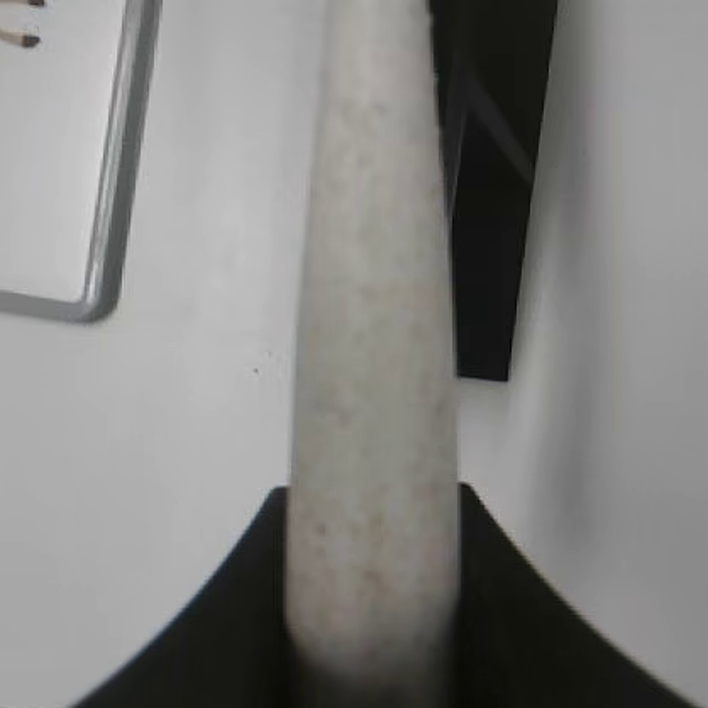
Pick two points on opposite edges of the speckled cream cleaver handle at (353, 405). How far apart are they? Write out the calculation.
Physical size ≈ 1.7 cm
Edges: (295, 405), (454, 405)
Size in pixels = 454 - 295 = 159 px
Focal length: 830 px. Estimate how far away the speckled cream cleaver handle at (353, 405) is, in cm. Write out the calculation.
Distance from the camera = focal length × physical size / size in pixels = 830 × 1.7 / 159 = 8.9 cm
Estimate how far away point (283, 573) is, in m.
0.092
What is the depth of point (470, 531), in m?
0.101
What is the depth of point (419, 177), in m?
0.088
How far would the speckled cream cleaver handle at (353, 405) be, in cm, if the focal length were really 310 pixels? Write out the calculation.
Distance from the camera = focal length × physical size / size in pixels = 310 × 1.7 / 159 = 3.3 cm
